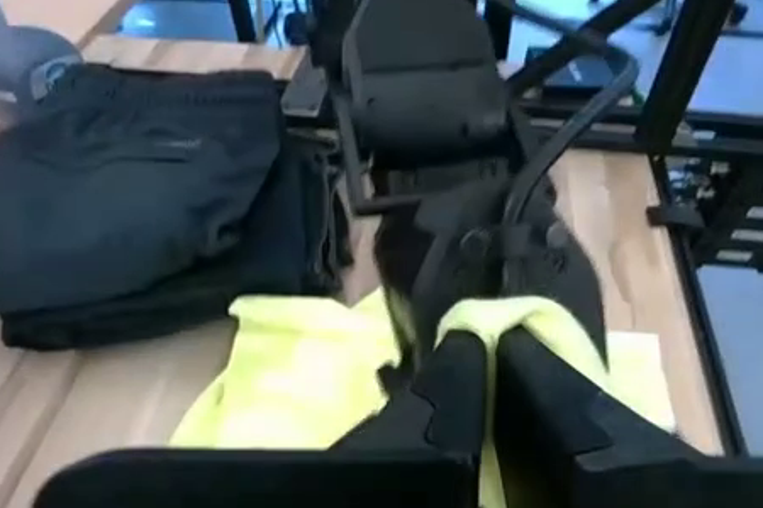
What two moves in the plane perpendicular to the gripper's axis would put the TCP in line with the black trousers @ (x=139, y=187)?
The in-plane displacement from the gripper axis to the black trousers @ (x=139, y=187) amounts to 244 millimetres left and 38 millimetres down.
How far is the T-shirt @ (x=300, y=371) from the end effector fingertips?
The fingertips are 342 millimetres from the T-shirt @ (x=300, y=371).
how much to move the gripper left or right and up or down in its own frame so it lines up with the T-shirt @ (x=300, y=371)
To center the T-shirt @ (x=300, y=371) on the tool axis, the gripper moves 113 millimetres left and 171 millimetres down.
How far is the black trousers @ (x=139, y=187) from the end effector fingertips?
The fingertips are 414 millimetres from the black trousers @ (x=139, y=187).
